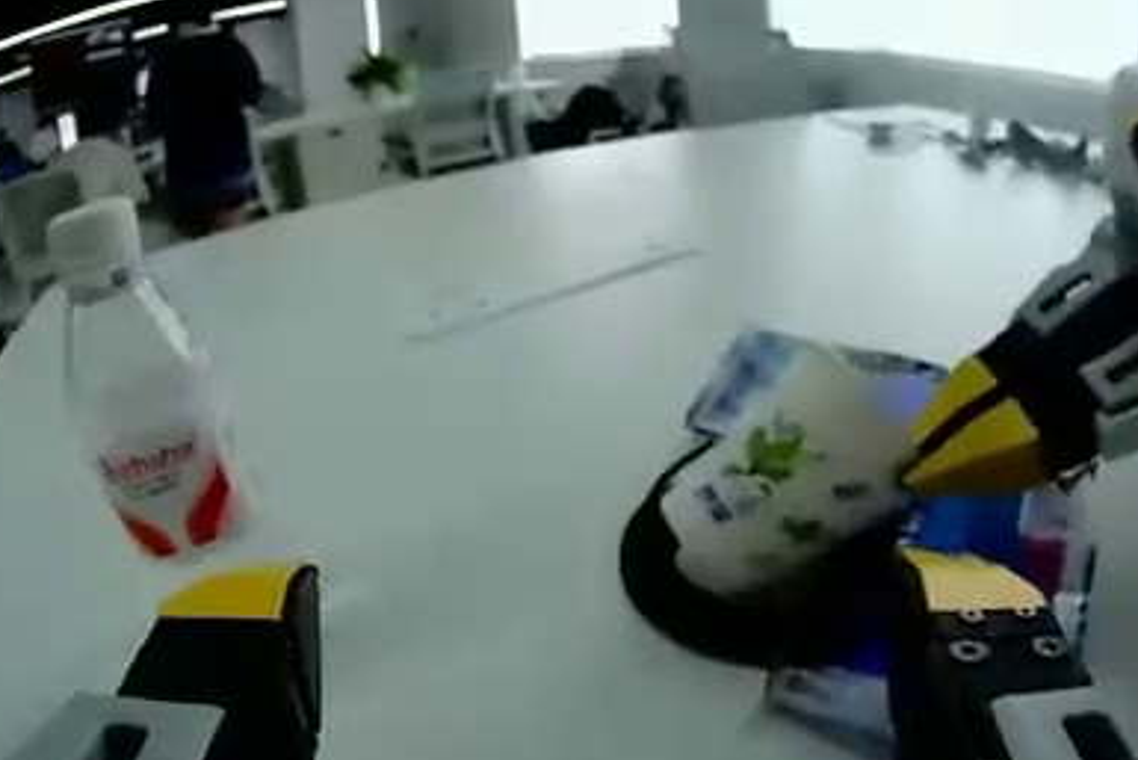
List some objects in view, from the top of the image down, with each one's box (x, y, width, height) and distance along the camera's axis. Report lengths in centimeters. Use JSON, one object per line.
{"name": "green potted plant", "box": [346, 50, 65, 48], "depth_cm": 334.6}
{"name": "white chair", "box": [411, 68, 94, 106], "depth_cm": 322.4}
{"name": "clear plastic water bottle", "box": [47, 198, 207, 361], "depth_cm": 15.5}
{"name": "black round plate", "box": [618, 447, 281, 221], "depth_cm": 19.8}

